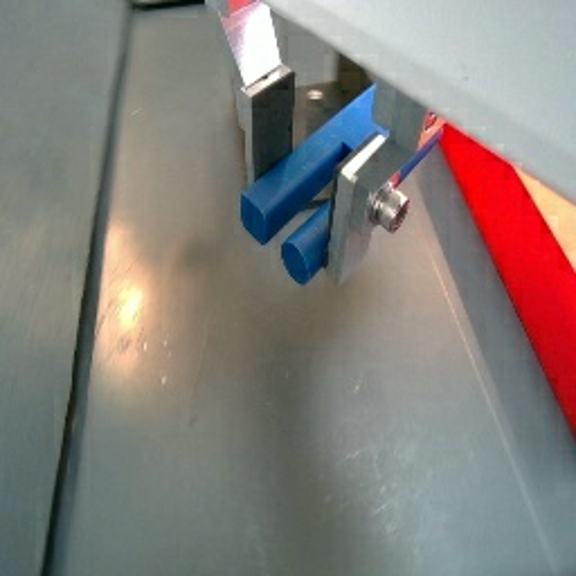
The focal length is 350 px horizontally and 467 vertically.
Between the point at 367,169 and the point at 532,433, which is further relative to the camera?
the point at 532,433

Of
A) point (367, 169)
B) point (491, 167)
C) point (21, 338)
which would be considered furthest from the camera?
point (491, 167)

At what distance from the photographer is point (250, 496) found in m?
0.191

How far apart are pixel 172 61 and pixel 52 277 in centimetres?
24.2

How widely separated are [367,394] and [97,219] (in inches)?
9.11

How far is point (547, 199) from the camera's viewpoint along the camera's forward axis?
0.213m

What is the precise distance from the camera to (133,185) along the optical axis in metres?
0.300

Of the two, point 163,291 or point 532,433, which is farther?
point 163,291

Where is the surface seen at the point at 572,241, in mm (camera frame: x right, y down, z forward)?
(166, -21, 198)

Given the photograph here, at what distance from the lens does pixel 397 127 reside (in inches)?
4.21

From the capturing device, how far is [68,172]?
271 millimetres

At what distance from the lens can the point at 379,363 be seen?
223 mm

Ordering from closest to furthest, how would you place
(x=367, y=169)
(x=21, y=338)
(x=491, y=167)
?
1. (x=367, y=169)
2. (x=21, y=338)
3. (x=491, y=167)

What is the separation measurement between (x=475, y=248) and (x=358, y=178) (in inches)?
7.72

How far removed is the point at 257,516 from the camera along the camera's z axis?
0.612 ft

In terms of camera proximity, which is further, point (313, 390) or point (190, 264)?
point (190, 264)

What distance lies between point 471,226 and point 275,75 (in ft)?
0.672

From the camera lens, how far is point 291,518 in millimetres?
186

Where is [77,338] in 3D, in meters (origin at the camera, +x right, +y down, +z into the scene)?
(-0.137, 0.024, 0.236)

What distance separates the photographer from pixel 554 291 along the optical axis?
0.672ft

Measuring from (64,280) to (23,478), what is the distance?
0.316 feet

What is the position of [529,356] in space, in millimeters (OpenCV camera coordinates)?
(159, 32, 223)
